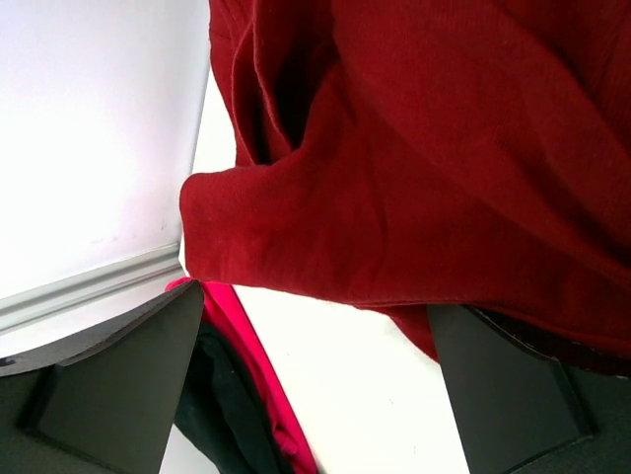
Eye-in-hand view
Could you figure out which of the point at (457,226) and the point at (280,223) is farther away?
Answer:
the point at (280,223)
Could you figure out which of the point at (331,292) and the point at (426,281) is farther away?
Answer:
the point at (331,292)
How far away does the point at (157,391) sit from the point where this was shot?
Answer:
about 11 centimetres
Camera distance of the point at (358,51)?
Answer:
about 11 centimetres
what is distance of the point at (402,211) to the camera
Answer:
about 12 centimetres
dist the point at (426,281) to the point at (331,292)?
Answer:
about 4 centimetres
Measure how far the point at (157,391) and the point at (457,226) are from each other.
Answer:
about 10 centimetres
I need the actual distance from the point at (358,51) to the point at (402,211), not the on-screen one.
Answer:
about 5 centimetres
